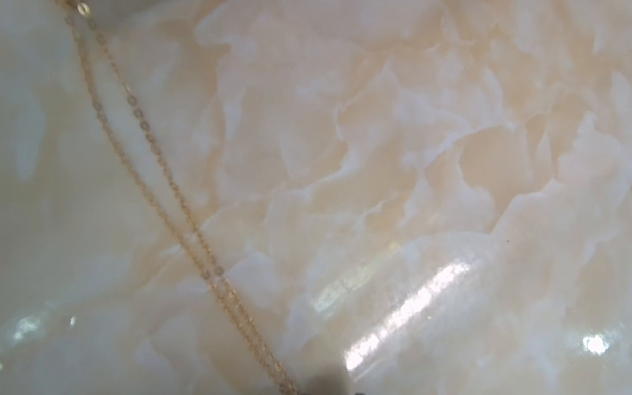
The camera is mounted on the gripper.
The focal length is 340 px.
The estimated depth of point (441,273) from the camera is 107 millimetres.
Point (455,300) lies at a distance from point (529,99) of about 71 millimetres.
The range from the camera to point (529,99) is 119 millimetres.
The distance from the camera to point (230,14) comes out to 104 millimetres.
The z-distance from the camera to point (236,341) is 95 millimetres.
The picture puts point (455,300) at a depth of 107 millimetres.
